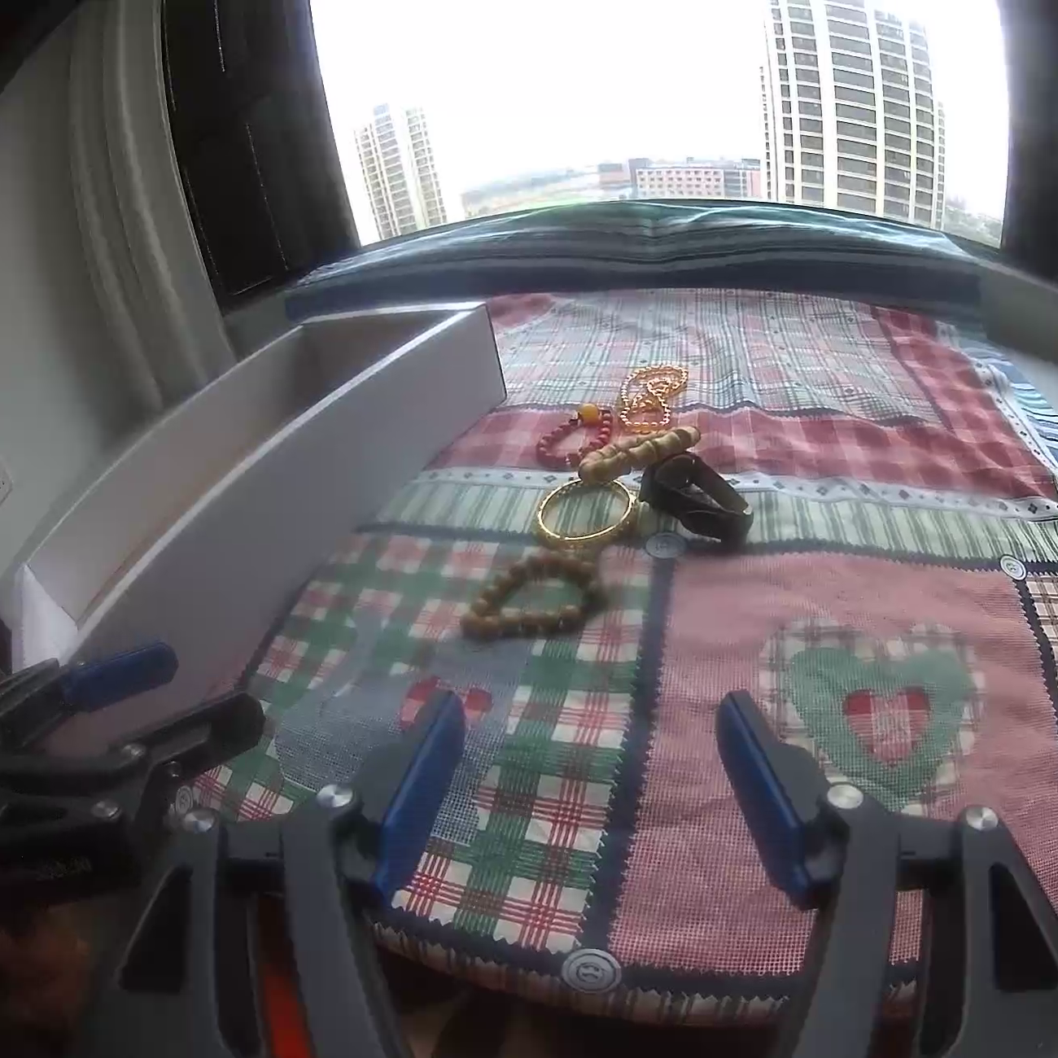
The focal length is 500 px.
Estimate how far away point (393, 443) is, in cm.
35.4
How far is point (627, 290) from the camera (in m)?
0.62
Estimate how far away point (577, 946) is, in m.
0.15
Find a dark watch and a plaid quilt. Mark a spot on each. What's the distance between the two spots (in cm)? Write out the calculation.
Dark watch: at (679, 487), depth ≈ 30.7 cm
Plaid quilt: at (942, 604), depth ≈ 23.7 cm
Difference in the image plane ≈ 16.5 cm
Depth difference = 30.7 − 23.7 = 7.0 cm
Distance = √(difference in the image plane² + depth difference²) = √(16.5² + 7.0²) = 17.9 cm
